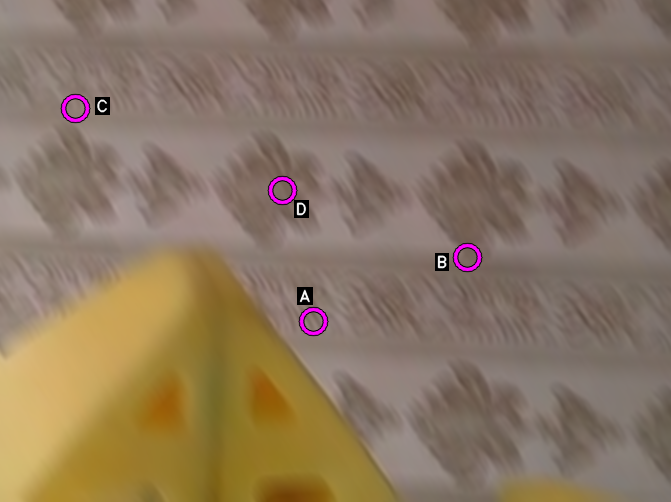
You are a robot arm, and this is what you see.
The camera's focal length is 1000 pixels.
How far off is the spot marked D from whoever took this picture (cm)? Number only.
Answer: 66.0
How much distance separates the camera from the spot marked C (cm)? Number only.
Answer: 67.6
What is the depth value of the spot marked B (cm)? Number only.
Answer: 64.7
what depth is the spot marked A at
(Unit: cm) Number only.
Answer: 64.9
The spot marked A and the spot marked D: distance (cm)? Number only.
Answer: 8.7
